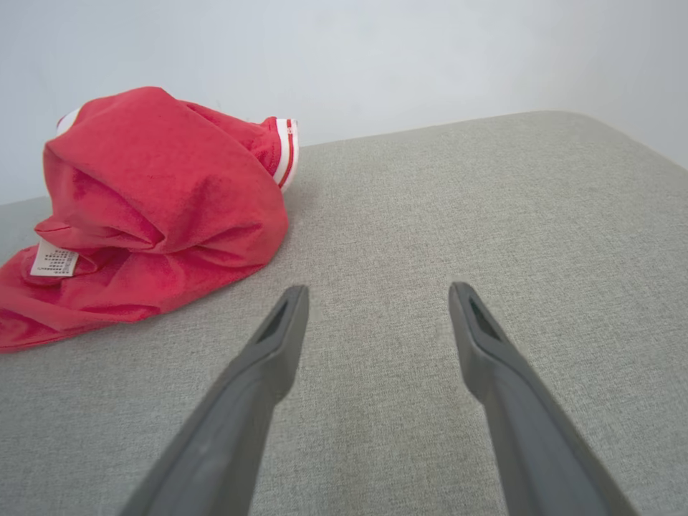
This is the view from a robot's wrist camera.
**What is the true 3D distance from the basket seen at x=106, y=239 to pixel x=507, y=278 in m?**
not found

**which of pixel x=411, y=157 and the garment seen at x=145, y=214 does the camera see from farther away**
pixel x=411, y=157

